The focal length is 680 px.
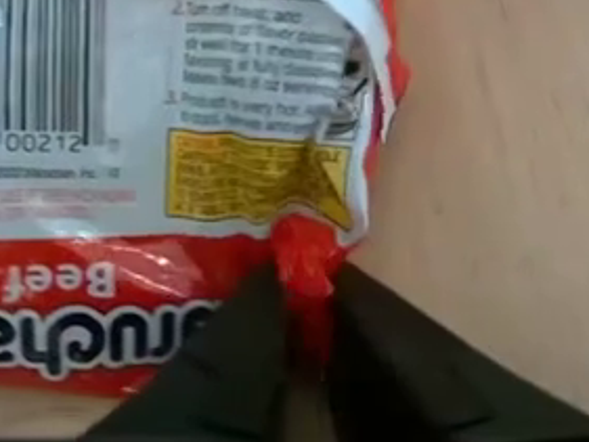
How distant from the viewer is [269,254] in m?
0.10

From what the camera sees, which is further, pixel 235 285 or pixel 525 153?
pixel 525 153

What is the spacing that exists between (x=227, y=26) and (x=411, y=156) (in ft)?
0.14

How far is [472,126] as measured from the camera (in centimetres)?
12.3

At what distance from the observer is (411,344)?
8.1 cm

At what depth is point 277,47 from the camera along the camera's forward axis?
9.9 cm

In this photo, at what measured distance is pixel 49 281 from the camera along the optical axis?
9.4 centimetres

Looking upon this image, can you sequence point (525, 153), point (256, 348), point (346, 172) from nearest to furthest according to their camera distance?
point (256, 348)
point (346, 172)
point (525, 153)

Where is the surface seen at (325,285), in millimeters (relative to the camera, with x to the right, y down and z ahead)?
(4, 9, 96)

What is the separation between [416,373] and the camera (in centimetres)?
7.5

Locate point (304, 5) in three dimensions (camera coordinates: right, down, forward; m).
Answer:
(0.001, -0.032, 0.100)

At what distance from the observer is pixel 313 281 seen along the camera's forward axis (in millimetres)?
96

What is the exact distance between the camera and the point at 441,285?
0.356 feet

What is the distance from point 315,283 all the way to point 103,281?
0.03 meters

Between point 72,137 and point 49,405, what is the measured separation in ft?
0.14

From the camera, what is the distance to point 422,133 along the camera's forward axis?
12.3 cm

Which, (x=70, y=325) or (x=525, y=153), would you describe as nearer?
(x=70, y=325)

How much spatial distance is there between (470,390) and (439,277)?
1.57 inches

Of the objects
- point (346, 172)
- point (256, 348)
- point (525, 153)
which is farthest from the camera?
point (525, 153)

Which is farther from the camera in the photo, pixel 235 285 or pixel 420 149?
pixel 420 149

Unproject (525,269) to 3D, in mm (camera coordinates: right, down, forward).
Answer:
(35, 7, 109)

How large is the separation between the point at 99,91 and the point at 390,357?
0.05 meters
